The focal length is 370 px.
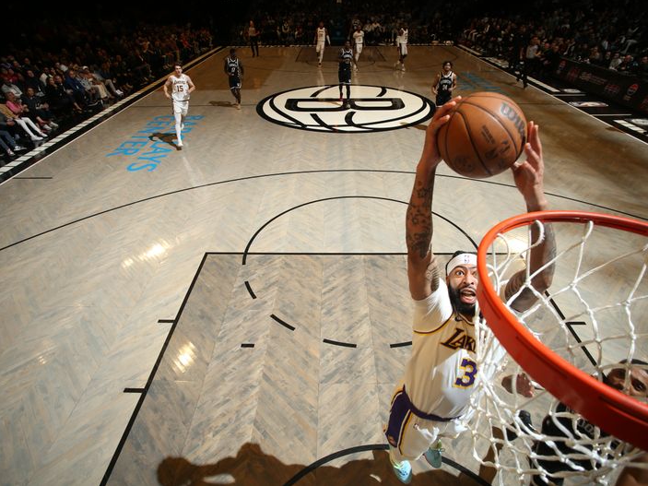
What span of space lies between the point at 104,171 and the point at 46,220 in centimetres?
183

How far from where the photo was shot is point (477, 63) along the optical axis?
15833mm

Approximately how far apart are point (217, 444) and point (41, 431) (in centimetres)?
150

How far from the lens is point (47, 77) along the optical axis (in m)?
9.64

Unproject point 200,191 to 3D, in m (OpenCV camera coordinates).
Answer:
(-2.13, -0.89, 6.43)

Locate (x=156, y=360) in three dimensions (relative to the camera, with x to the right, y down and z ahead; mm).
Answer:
(-1608, 1123, 3579)

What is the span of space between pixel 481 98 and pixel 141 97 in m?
12.5

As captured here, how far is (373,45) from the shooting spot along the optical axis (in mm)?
20400

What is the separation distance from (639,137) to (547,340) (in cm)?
745

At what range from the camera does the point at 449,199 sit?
602 cm

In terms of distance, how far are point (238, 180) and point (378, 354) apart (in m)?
4.41

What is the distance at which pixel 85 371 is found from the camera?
353cm

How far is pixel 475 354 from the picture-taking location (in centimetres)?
196

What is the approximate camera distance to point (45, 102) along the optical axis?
378 inches

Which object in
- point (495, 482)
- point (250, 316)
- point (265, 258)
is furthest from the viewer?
point (265, 258)

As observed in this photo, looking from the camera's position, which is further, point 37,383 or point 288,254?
point 288,254

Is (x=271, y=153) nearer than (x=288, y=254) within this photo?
No

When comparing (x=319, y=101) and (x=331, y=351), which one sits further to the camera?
(x=319, y=101)

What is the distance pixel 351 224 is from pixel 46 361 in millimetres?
3886

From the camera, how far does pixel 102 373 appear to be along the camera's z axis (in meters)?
3.50

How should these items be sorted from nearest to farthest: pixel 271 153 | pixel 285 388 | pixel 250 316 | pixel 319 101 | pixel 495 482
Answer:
pixel 495 482 < pixel 285 388 < pixel 250 316 < pixel 271 153 < pixel 319 101

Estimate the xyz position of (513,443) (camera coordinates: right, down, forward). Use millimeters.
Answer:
(1477, 1556, 2907)

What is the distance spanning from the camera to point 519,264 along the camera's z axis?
472cm
